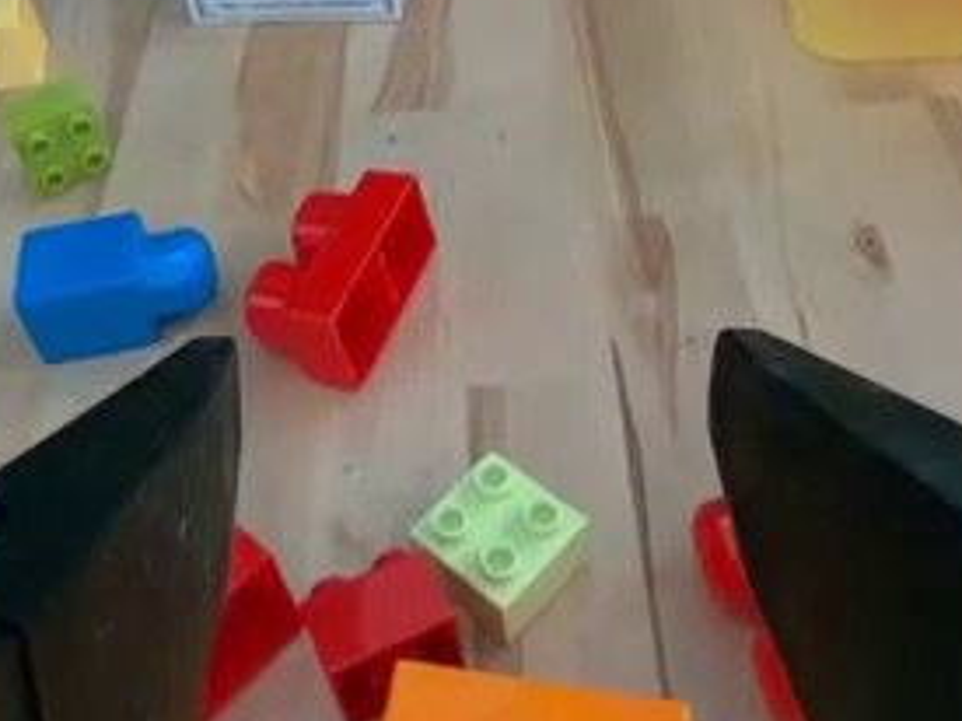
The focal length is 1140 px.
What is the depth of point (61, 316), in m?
0.35
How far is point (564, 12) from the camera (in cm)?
46.4
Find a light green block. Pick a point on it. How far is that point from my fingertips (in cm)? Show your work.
Where the fingertips would meet: pixel (502, 399), depth ≈ 10.9 cm
Light green block: pixel (498, 526), depth ≈ 28.0 cm
Forward = object depth - fingertip depth = 28.0 - 10.9 = 17.1 cm
Right of the fingertips ≈ 1.6 cm
Down from the fingertips ≈ 6.1 cm
Straight-line distance = √(forward² + right² + down²) = √(17.1² + 1.6² + 6.1²) = 18.2 cm
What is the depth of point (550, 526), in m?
0.28
